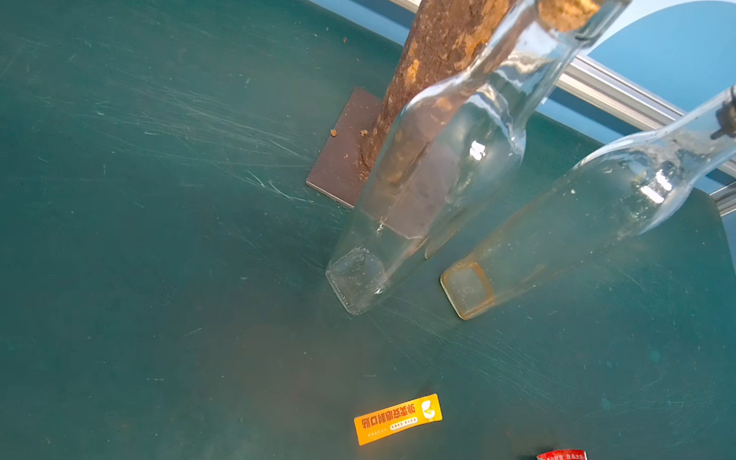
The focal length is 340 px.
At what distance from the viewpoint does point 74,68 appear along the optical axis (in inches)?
12.91

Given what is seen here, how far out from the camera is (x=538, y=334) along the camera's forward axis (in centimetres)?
35.0

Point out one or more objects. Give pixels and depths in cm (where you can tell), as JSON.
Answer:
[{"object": "orange strip label", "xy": [397, 418], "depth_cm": 27.4}, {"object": "black-capped clear bottle", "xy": [437, 172]}]

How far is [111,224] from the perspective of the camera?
28.0 cm

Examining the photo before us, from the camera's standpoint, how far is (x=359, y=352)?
289 millimetres

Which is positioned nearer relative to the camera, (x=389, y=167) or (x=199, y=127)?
(x=389, y=167)

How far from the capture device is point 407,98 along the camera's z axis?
11.17 inches

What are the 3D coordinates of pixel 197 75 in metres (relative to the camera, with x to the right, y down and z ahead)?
(-0.161, -0.133, 0.361)

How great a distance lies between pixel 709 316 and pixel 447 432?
0.461m

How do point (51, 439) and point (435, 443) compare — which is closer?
point (51, 439)

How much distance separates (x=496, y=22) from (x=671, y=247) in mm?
481

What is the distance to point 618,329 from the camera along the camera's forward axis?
1.274ft

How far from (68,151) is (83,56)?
9.0 cm

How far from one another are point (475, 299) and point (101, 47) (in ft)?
1.289

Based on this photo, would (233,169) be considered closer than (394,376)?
No

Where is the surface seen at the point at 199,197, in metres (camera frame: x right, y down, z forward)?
(-0.143, -0.022, 0.309)

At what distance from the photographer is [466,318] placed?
1.071ft

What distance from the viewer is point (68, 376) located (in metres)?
0.231
